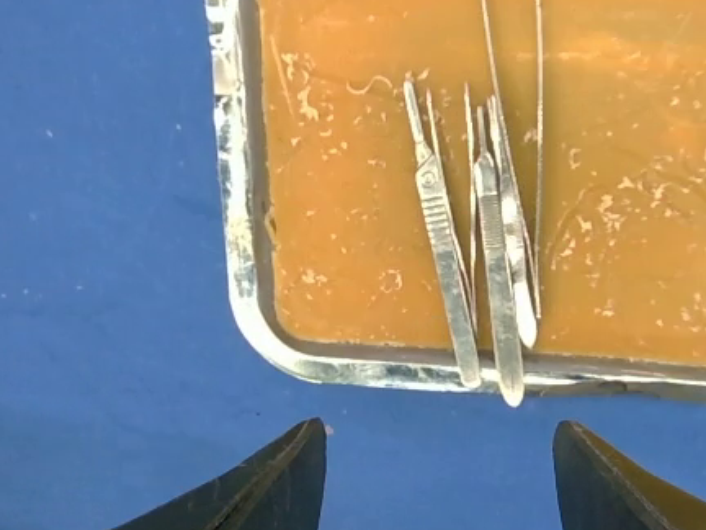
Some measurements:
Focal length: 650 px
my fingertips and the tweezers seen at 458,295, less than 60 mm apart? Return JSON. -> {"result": false}
